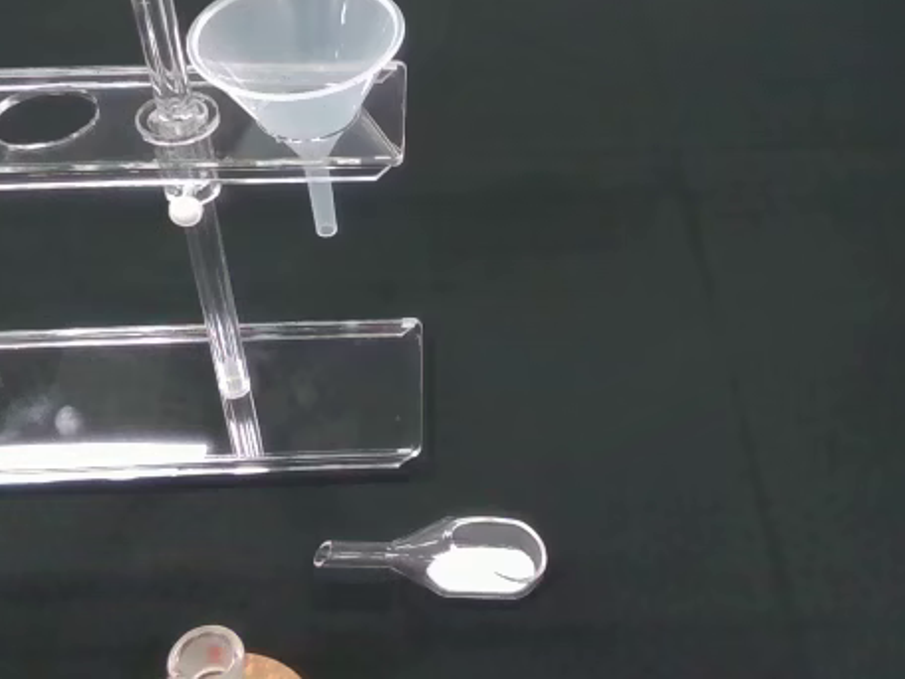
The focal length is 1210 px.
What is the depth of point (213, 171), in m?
0.505
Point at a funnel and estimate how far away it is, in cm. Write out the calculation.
Position in the image: (298, 64)
Edges: (260, 128), (402, 20)
Apparent size = sqrt((402 - 260)^2 + (128 - 20)^2) = 178 px
Actual size: about 7.4 cm
Distance = focal length * actual size / apparent size = 1210 * 7.4 / 178 = 50.3 cm
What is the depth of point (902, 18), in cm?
93.5
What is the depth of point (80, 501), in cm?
59.6
